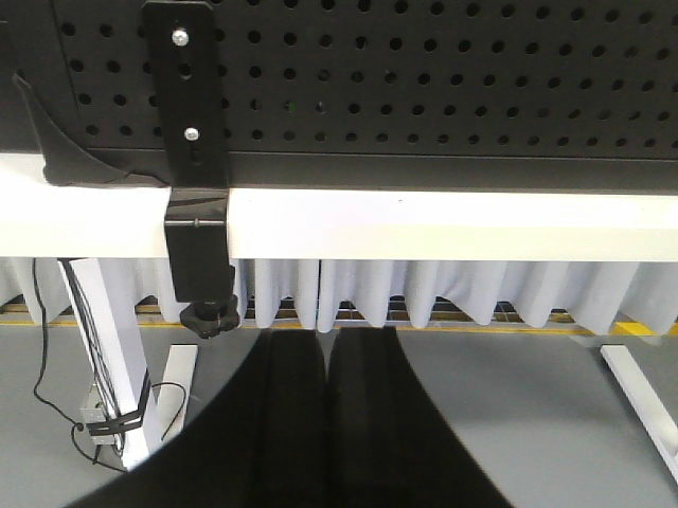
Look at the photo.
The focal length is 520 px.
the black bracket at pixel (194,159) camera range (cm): 26.4
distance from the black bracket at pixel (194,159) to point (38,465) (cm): 103.2
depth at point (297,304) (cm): 118.1
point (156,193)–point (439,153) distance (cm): 15.0
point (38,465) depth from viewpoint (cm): 102.3
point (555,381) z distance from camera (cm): 125.9
